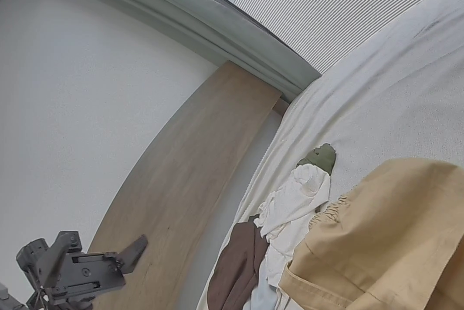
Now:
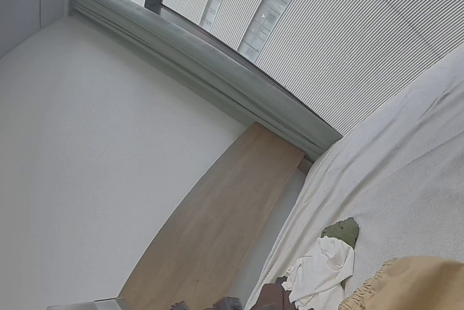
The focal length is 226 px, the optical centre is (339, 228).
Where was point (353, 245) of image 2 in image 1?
[330, 171]
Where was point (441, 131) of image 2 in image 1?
[429, 53]
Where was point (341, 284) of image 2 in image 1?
[316, 210]
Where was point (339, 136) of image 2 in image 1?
[319, 75]
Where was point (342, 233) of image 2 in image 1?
[317, 159]
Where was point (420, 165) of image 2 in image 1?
[404, 85]
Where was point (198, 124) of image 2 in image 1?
[166, 65]
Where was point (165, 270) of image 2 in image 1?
[134, 220]
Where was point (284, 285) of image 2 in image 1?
[256, 222]
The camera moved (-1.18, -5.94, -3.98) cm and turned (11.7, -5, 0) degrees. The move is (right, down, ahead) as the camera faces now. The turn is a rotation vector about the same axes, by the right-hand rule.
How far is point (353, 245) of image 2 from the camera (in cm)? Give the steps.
In image 1: (330, 171)
Lens distortion: small
With the camera's turn undone = (330, 171) rotated by (-11.7, 5, 0) degrees = (350, 218)
Disparity in y = 218 - 245 = -27 px
Pixels from centre = 218 - 228 = -10 px
Depth = (focal length · move down - pixels from centre · move ahead) / disparity = (226 · (-5.94) - (-10) · (-3.98)) / (-27) = (-1342.44 - 39.8) / (-27) = -1382.24 / (-27) = 51.2 cm
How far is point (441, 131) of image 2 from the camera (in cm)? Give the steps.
In image 1: (429, 53)
Lens distortion: too large to triangulate
Depth ≈ 47.1 cm
